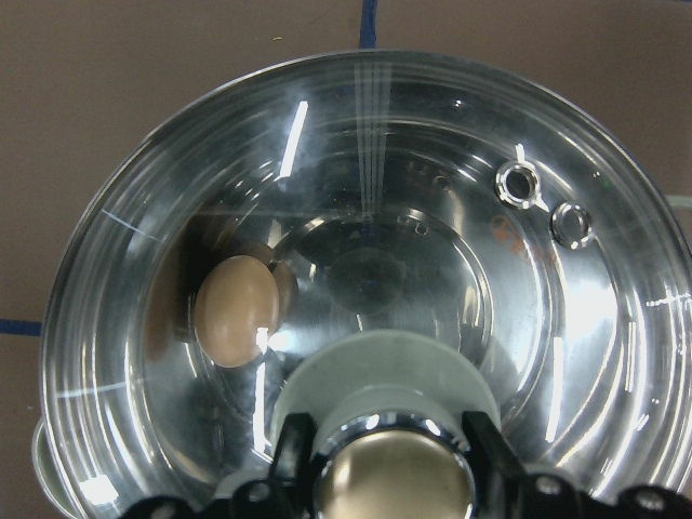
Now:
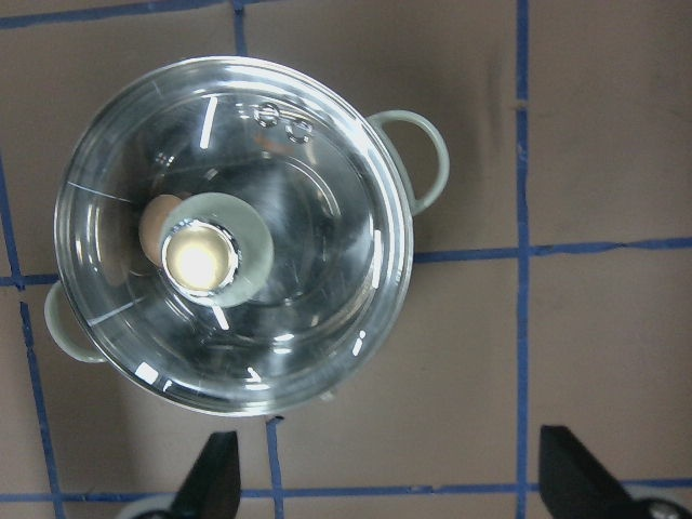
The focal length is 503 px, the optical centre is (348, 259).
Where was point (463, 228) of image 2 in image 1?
hidden
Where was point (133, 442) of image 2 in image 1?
out of view
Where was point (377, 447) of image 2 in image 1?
out of view
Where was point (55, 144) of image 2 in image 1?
[63, 135]
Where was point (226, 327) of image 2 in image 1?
hidden
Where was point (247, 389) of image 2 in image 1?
out of view
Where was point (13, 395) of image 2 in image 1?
out of view
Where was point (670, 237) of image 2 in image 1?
out of view
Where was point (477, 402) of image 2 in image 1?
out of view
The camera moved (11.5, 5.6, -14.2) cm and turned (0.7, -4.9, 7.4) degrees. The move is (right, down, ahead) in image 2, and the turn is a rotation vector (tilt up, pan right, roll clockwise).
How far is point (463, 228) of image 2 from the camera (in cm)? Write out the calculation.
In image 1: hidden, so can't triangulate
Estimated depth ≈ 45.5 cm
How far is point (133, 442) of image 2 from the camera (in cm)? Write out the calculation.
In image 1: out of view, so can't triangulate
Estimated depth ≈ 51.3 cm
